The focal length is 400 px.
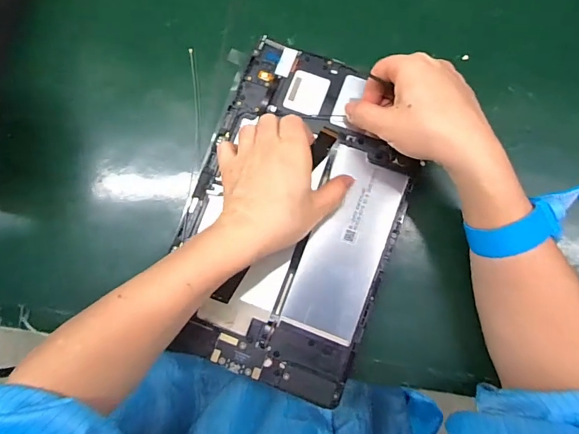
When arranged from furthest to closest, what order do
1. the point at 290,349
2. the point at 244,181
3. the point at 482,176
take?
the point at 290,349 → the point at 244,181 → the point at 482,176

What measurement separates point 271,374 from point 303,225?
112 mm

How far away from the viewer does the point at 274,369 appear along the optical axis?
28.0 centimetres

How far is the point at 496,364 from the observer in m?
0.27

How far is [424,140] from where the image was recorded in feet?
0.78

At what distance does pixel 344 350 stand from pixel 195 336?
0.11 meters

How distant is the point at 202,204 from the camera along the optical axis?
0.979 ft

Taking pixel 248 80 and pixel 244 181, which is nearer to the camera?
pixel 244 181

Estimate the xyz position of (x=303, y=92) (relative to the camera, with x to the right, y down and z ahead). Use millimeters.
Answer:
(11, -96, 309)

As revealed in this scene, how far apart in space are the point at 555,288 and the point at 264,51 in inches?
10.12

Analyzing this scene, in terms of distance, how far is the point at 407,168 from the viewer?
11.60 inches

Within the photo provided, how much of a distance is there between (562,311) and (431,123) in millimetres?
134

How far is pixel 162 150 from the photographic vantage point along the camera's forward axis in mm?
322

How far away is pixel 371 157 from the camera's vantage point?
0.30 metres

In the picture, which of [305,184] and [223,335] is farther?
[223,335]

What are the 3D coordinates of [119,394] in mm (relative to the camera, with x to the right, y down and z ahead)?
(-98, 103, 231)

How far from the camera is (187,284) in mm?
226

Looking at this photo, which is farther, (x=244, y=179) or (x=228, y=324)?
(x=228, y=324)

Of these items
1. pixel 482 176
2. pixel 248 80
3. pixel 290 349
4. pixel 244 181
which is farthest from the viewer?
pixel 248 80

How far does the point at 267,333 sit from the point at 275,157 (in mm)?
124

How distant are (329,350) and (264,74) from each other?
21.1 cm

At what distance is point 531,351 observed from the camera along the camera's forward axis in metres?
0.25

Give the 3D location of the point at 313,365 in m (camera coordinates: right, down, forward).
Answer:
(0.016, 0.103, 0.279)
